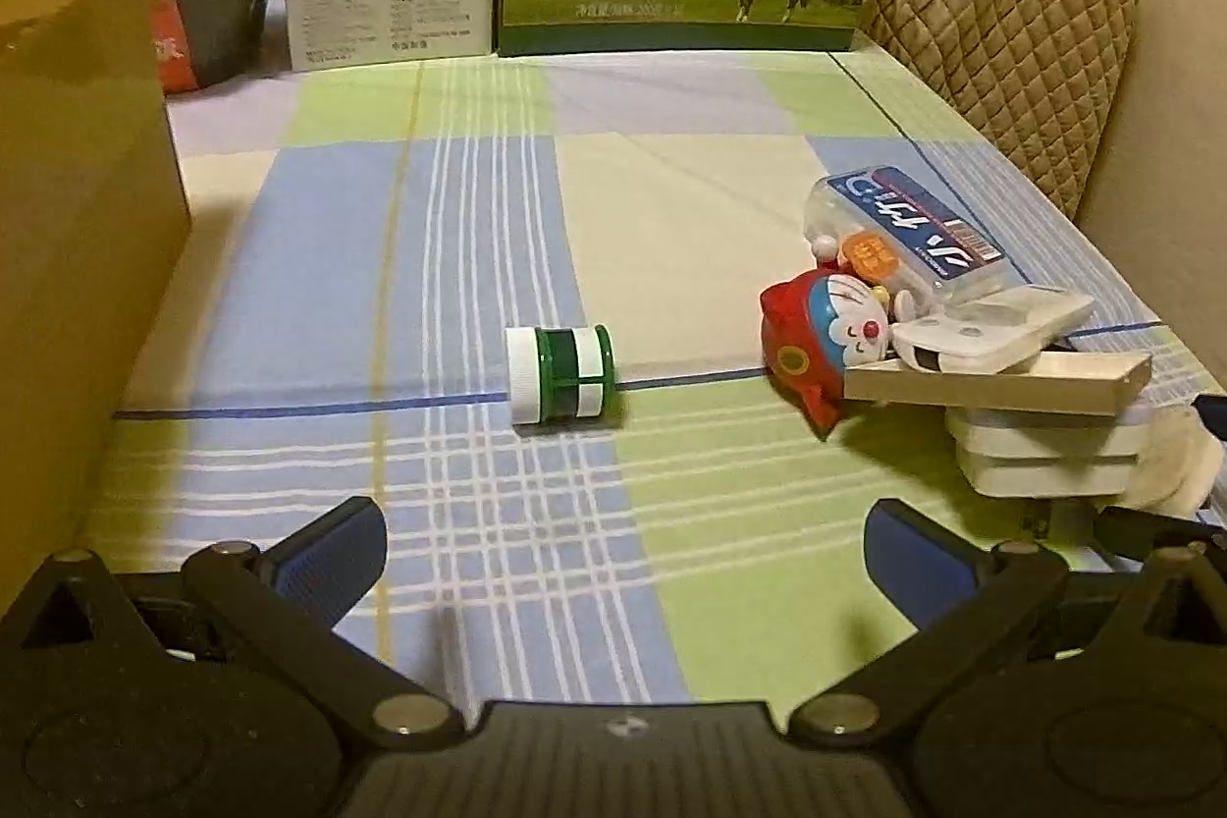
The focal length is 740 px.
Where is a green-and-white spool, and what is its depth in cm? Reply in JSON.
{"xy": [561, 377], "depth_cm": 22.1}
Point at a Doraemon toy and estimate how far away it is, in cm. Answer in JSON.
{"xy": [831, 318], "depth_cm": 23.0}
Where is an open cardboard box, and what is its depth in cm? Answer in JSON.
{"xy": [7, 294], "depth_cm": 14.0}
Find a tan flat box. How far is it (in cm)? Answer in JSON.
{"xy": [998, 384], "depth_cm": 18.6}
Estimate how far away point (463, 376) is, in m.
0.245
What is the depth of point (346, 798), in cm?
4.8
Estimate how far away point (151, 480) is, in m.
0.194
